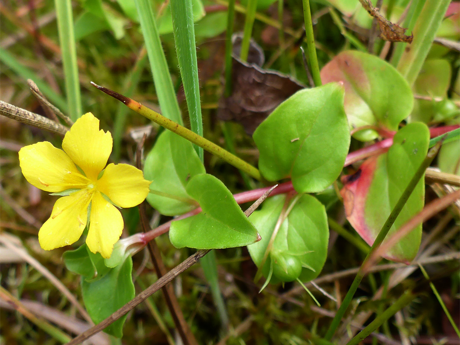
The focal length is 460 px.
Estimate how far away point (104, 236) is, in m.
0.045
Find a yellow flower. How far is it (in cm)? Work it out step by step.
Location: (85, 187)
Endpoints: (66, 133), (106, 257)
Span in the image = sqrt((106 - 66)^2 + (257 - 133)^2) = 130 px
Real span ≈ 1.3 cm
Distance from the camera = focal length * real span / span in the image = 460 * 1.3 / 130 = 4.6 cm
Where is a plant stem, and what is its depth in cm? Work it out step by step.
Location: (380, 239)
Endpoints: (326, 338), (438, 142)
Span in the image = sqrt((438 - 326)^2 + (338 - 142)^2) = 226 px
Real span ≈ 2.1 cm
Distance from the camera = focal length * real span / span in the image = 460 * 2.1 / 226 = 4.3 cm
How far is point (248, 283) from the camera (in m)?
0.066
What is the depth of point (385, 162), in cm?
5.4
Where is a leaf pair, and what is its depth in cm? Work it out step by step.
Location: (193, 194)
Endpoints: (154, 147), (233, 246)
Span in the image = sqrt((233 - 154)^2 + (246 - 147)^2) = 127 px
Real span ≈ 1.4 cm
Distance from the camera = focal length * real span / span in the image = 460 * 1.4 / 127 = 5.1 cm
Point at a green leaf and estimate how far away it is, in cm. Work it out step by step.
Location: (389, 190)
Endpoints: (384, 256), (409, 124)
Span in the image = sqrt((409 - 384)^2 + (256 - 124)^2) = 134 px
Real span ≈ 1.5 cm
Distance from the camera = focal length * real span / span in the image = 460 * 1.5 / 134 = 5.1 cm
